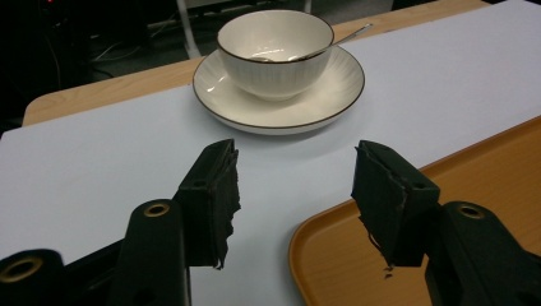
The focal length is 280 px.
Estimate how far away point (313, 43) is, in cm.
30.1
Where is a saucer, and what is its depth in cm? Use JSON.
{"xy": [297, 115], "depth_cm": 28.8}
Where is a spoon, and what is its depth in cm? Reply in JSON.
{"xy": [366, 26], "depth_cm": 46.4}
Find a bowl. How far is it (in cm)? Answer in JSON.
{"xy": [278, 35], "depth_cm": 31.5}
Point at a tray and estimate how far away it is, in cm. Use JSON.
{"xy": [488, 175], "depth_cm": 23.6}
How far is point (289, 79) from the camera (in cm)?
24.9
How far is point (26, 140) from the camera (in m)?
0.284
